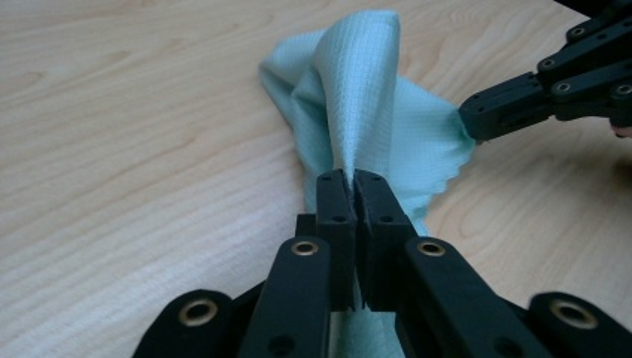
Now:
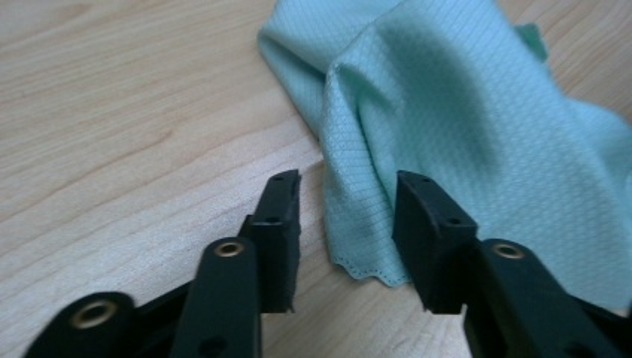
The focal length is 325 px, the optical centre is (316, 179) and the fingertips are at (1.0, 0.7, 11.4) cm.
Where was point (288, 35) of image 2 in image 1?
[280, 67]
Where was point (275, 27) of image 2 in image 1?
[272, 61]
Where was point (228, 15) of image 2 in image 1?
[234, 56]
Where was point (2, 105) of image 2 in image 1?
[72, 121]
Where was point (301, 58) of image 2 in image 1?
[290, 84]
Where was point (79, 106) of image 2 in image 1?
[127, 121]
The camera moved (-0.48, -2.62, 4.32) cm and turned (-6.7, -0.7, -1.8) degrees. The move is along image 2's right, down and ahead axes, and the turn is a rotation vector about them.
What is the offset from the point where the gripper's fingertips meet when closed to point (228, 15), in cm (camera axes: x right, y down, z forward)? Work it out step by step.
Match in image 1: (234, 56)
Lens distortion: small, but the parallax is too slight for a reliable depth
Depth by eye ≈ 17.6 cm
Right of the camera = (x - centre x) × depth / focal length = (228 - 316) × 17.6 / 325 = -4.8 cm
Down from the camera = (y - centre y) × depth / focal length = (15 - 179) × 17.6 / 325 = -8.9 cm
Offset = (right, down, depth) - fingertips = (-4.8, -8.9, 17.6) - (1.0, 0.7, 11.4) = (-5.8, -9.6, 6.2) cm
Between the fingers? no
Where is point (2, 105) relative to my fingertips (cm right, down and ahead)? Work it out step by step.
Match in image 1: (72, 121)
Lens distortion: small
With the camera's turn undone = (72, 121) rotated by (6.7, 0.7, 1.8) degrees = (74, 74)
Disparity in x = 74 - 2 = 72 px
Pixels from centre = 74 - 316 = -242 px
Depth = (focal length × move right - pixels from centre × move ahead) / disparity = (325 × (-0.48) - (-242) × 4.32) / 72 = (-156 - (-1045.44)) / 72 = 889.44 / 72 = 12.4 cm
Right of the camera = (x - centre x) × depth / focal length = (2 - 316) × 12.4 / 325 = -12.0 cm
Down from the camera = (y - centre y) × depth / focal length = (105 - 179) × 12.4 / 325 = -2.8 cm
Offset = (right, down, depth) - fingertips = (-12.0, -2.8, 12.4) - (1.0, 0.7, 11.4) = (-13.0, -3.5, 1.0) cm
Between the fingers? no
